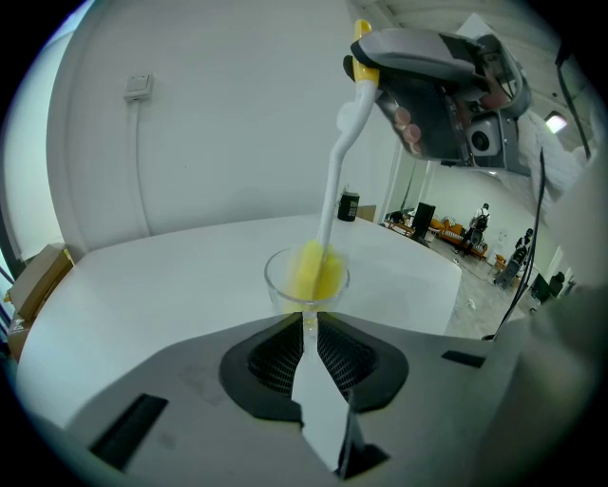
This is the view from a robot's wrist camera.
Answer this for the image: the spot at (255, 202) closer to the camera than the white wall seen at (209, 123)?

Nope

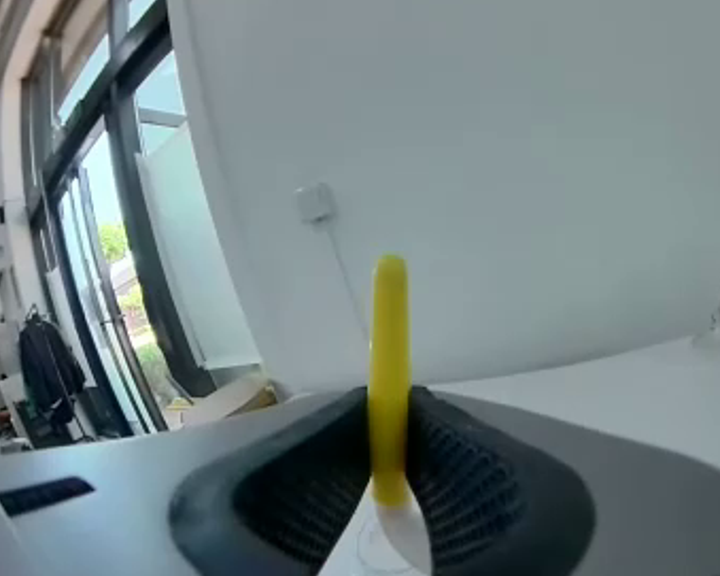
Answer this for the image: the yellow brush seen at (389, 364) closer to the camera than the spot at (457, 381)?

Yep

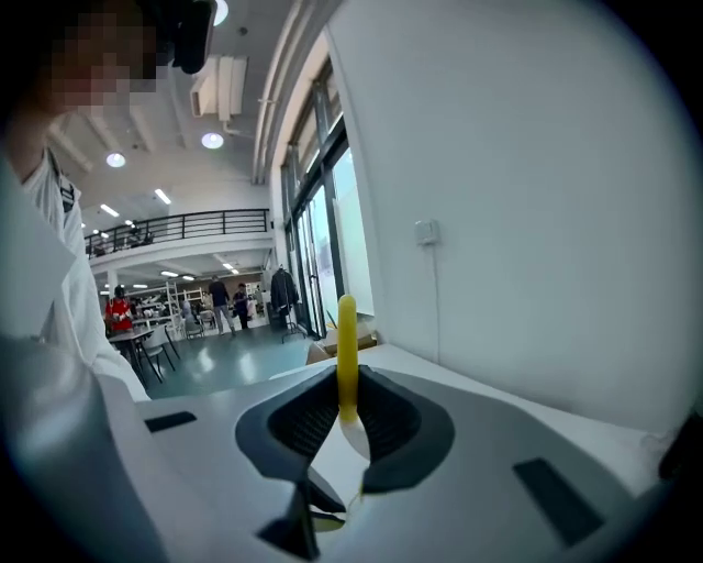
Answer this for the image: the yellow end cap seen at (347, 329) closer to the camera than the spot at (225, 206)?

Yep

